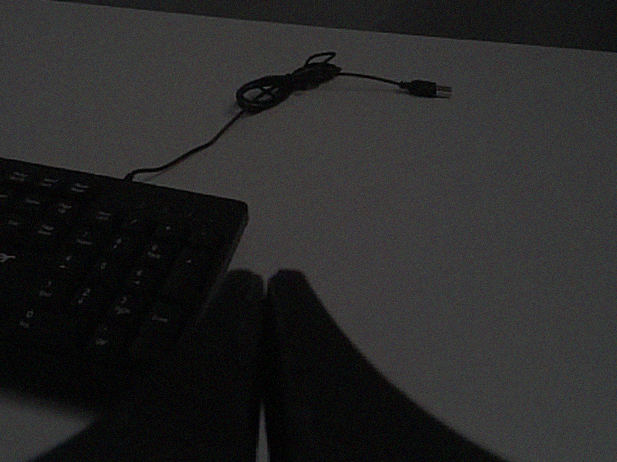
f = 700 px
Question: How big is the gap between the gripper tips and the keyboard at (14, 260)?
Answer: 26.5 cm

